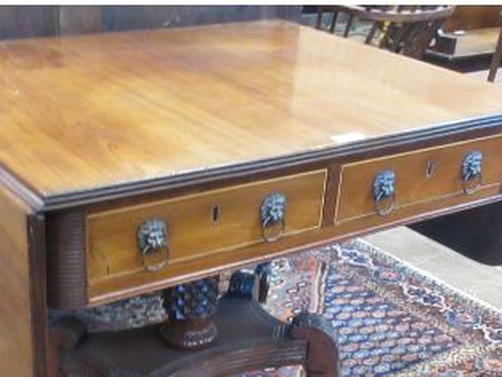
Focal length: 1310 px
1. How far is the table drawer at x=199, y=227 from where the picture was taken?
216.0 cm
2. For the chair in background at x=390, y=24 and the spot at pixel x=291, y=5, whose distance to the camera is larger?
the chair in background at x=390, y=24
